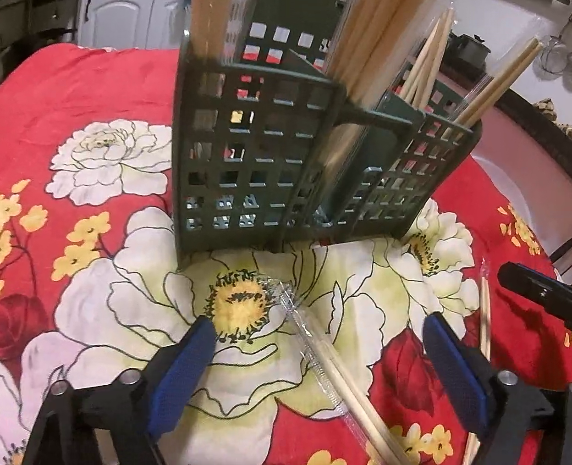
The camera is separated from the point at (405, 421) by 0.116 metres.
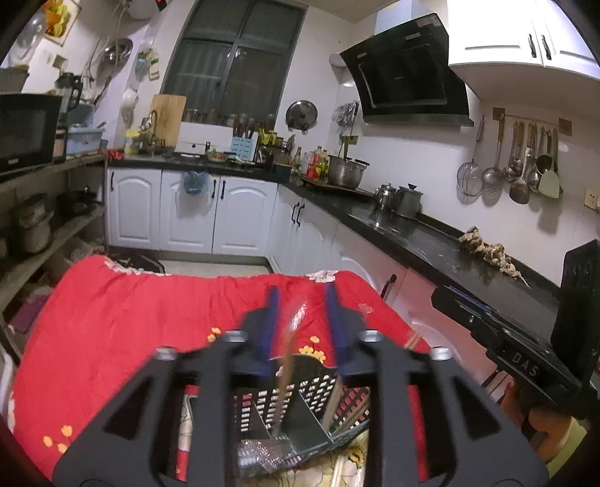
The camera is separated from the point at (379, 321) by 0.495 metres.
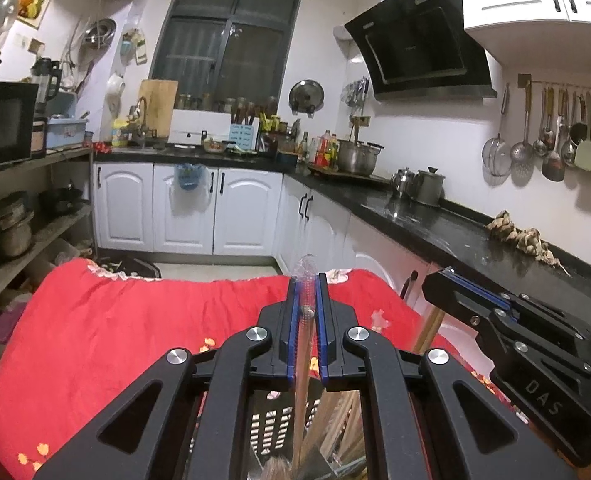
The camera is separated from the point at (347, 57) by 1.887 metres.
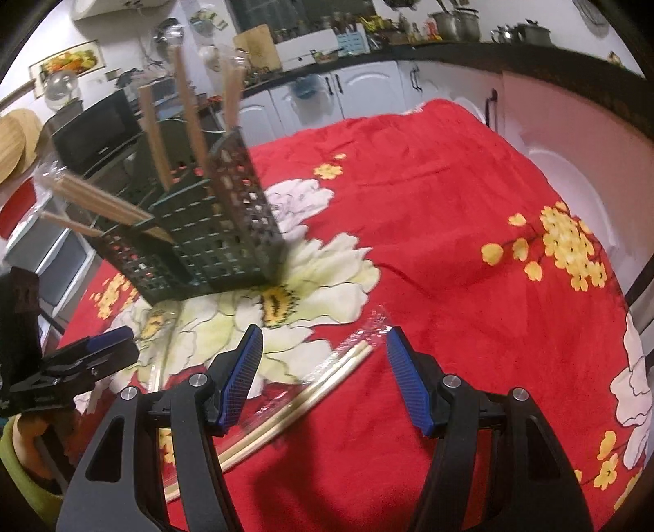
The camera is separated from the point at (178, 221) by 0.163 metres.
